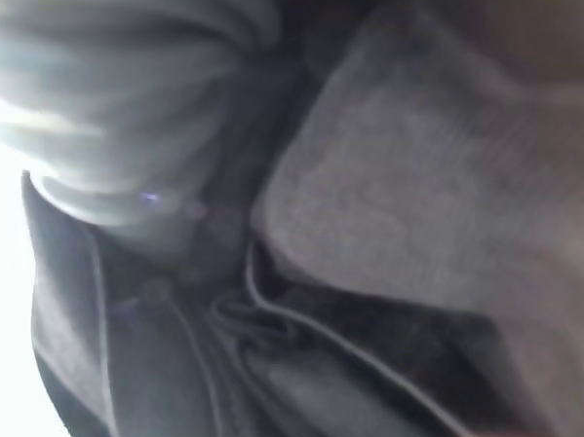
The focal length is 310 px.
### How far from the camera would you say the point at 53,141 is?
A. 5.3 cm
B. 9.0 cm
A

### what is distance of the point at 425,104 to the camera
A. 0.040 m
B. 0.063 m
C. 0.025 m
B

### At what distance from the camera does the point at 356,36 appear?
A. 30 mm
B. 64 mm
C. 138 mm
B

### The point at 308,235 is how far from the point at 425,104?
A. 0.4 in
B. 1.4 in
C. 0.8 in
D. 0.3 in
B

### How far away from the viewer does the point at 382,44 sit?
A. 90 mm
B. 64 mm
B

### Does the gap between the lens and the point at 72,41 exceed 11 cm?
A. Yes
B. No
B

